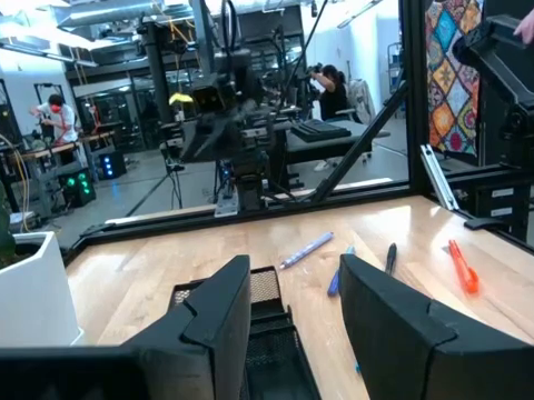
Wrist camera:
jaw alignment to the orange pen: 24.3 cm right / 17.2 cm down
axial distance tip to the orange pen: 28.6 cm
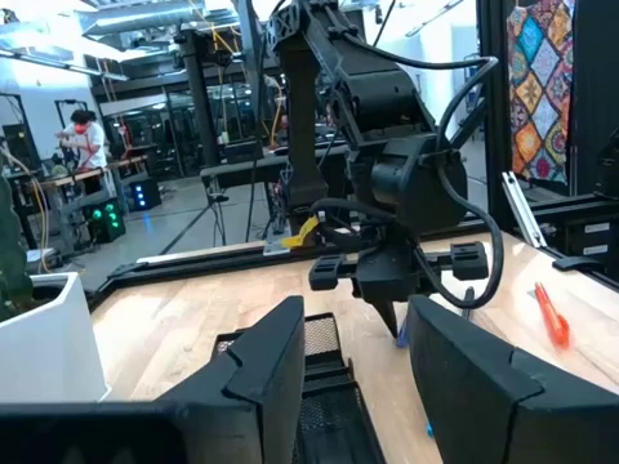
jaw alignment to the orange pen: 24.0 cm right / 17.7 cm down
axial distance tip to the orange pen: 27.3 cm
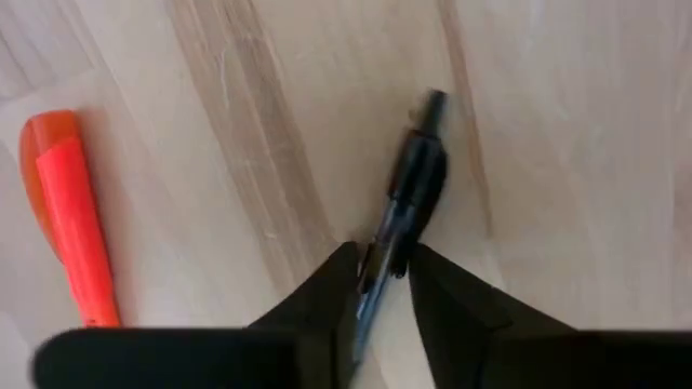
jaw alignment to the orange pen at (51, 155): 9.3 cm left / 3.2 cm up
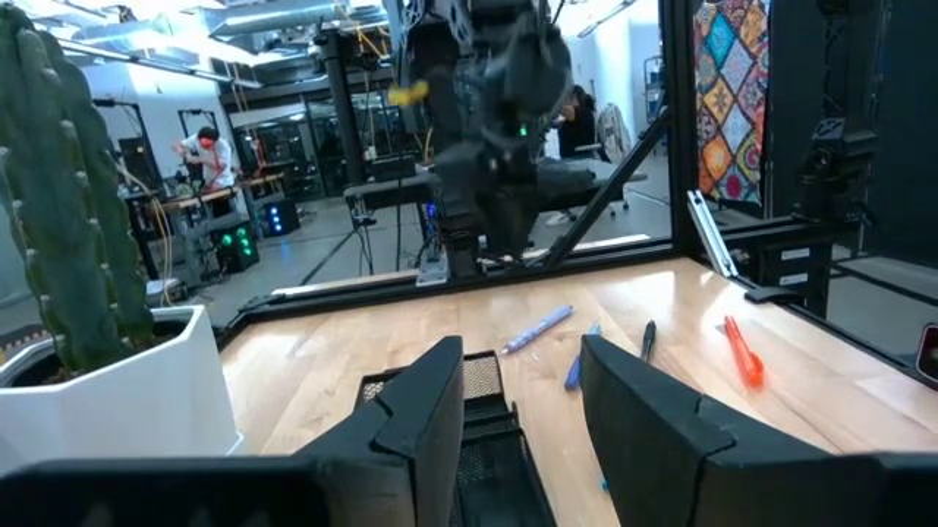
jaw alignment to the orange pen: 24.0 cm right / 17.3 cm down
